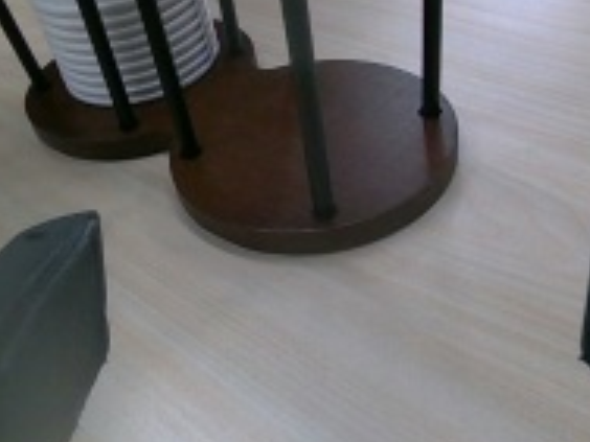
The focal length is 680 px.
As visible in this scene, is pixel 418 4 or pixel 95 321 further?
pixel 418 4

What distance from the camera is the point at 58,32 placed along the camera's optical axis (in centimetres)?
27.6

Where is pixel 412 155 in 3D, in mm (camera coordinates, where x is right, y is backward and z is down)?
(41, -237, -23)

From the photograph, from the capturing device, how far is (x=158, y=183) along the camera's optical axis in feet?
0.870

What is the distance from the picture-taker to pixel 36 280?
0.081 metres

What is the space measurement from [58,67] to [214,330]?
15.9 centimetres

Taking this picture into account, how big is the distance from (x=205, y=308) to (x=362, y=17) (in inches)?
7.63

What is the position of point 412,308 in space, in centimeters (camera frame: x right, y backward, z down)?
(3.5, -20.2, 2.6)

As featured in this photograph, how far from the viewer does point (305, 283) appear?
21.5cm

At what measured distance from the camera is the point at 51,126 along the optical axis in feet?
0.945

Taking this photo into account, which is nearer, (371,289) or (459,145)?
(371,289)

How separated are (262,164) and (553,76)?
5.05 inches

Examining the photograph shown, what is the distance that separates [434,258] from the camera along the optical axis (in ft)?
0.706

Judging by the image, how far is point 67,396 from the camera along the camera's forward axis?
0.284ft

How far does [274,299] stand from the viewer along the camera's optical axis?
0.213 meters

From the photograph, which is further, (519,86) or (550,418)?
(519,86)

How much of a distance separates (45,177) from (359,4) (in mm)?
181

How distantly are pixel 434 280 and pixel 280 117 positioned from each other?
9.6cm

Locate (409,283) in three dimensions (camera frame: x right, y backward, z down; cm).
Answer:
(3.5, -20.9, 1.9)

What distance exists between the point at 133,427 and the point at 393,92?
0.516ft

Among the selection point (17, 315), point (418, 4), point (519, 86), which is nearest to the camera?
point (17, 315)

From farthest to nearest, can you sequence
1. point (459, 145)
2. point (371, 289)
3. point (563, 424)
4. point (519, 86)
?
1. point (519, 86)
2. point (459, 145)
3. point (371, 289)
4. point (563, 424)

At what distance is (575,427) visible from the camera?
0.167m
